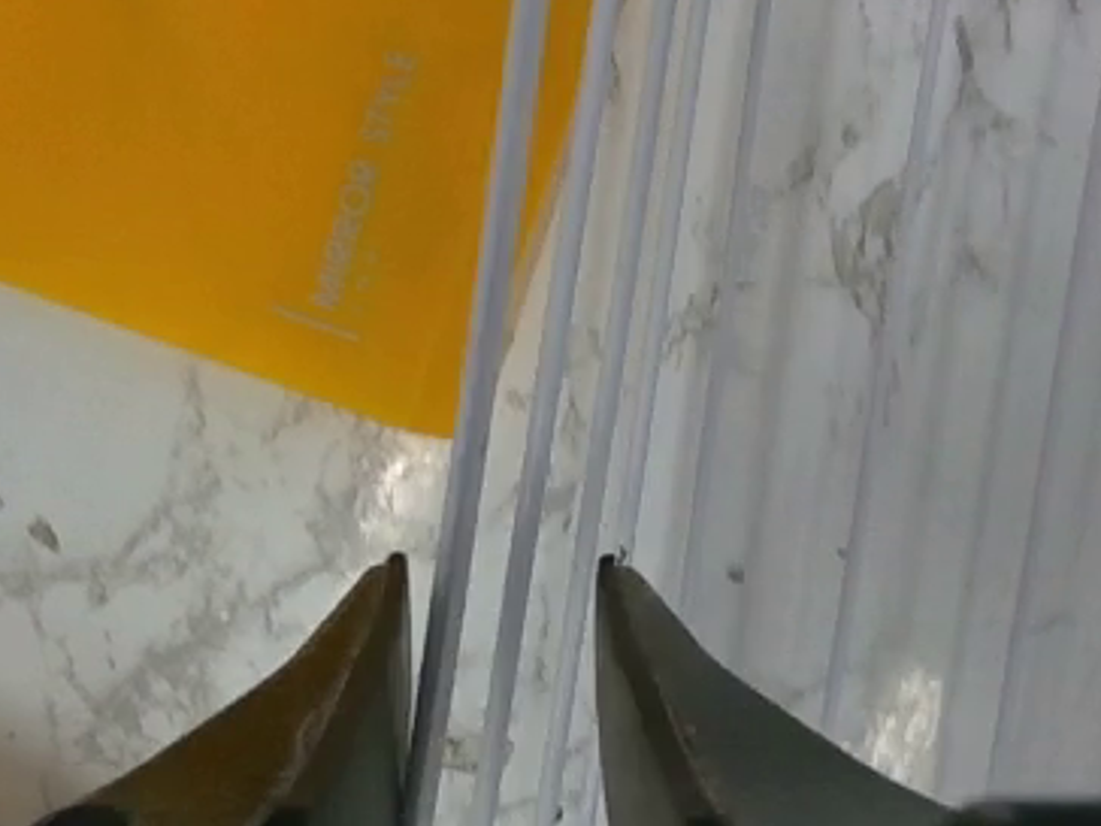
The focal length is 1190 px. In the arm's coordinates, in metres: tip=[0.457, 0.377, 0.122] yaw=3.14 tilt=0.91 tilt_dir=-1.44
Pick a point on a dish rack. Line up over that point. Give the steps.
Dish rack: pixel (1011, 307)
Going straight down, the gripper lands at: (592, 543)
Error right in the picture ≈ 0.084 m
Error up in the picture ≈ 0.046 m
Picture right, in the arm's axes = (cos(yaw), sin(yaw)) = (cos(3.14), sin(3.14)) = (-1.000, 0.002)
Picture up, in the arm's axes = (-sin(yaw), cos(yaw)) = (-0.002, -1.000)
Move = error right × picture right + error up × picture up = 0.084 × (-1.000, 0.002) + 0.046 × (-0.002, -1.000) = (-0.084, -0.046) m
New position = tip + move = (0.457, 0.377) + (-0.084, -0.046) = (0.373, 0.331) m
Distance to move = √((-0.084)² + (-0.046)²) = 0.096 m
Lined up before the move (within 0.02 m)? 0.096 ≥ 0.02, so no
